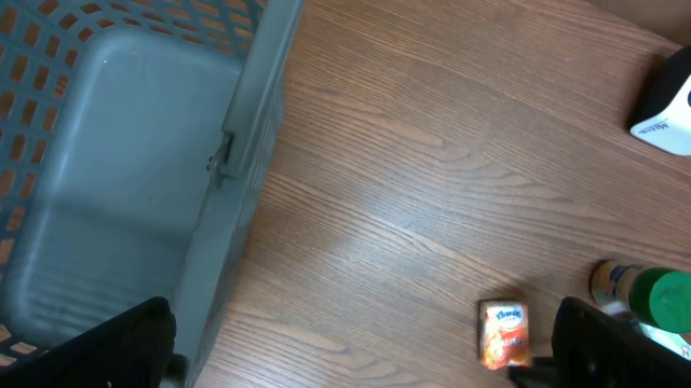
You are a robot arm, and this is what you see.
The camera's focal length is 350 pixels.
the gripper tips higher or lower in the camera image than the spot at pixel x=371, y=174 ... Lower
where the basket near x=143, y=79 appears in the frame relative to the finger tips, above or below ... Above
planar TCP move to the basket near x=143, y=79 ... Left 239 mm, up 15 mm
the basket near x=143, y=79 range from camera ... 407 mm
